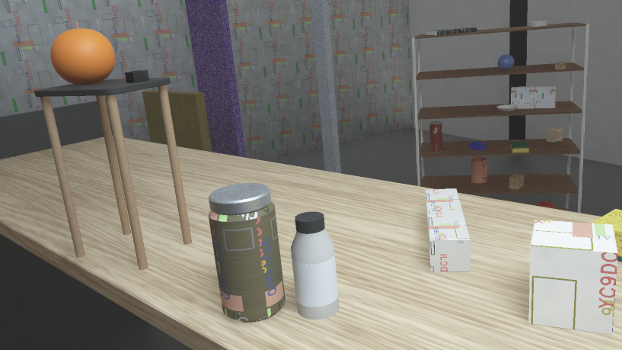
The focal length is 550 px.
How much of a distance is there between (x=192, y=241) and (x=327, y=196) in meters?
0.260

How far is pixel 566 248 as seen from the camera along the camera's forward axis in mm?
489

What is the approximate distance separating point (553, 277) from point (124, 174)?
50.9cm

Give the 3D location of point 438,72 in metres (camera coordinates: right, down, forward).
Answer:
(0.580, -0.466, 2.472)

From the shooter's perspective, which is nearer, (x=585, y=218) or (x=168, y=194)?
(x=585, y=218)

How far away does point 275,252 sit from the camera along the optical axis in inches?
22.41

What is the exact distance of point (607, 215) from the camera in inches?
26.08

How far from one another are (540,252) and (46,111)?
0.633 metres

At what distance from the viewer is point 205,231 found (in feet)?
2.791

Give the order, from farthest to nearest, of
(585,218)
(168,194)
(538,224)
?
(168,194) > (585,218) > (538,224)

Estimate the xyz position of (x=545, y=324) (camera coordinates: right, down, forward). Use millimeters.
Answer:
(223, 142, 516)

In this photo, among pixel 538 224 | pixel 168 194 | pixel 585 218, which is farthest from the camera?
pixel 168 194

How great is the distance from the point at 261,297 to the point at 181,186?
27.9cm

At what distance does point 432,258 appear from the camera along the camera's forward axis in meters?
0.641

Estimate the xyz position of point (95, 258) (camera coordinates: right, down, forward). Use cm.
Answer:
(-30.8, 11.9, 78.8)

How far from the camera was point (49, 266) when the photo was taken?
169.1cm

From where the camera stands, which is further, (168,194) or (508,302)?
(168,194)

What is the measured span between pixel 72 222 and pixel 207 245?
0.629 feet

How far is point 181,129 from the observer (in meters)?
2.840

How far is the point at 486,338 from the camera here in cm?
50.8

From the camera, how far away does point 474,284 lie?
1.994ft

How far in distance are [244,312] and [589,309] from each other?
332 millimetres

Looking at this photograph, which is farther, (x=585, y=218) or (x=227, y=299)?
(x=585, y=218)
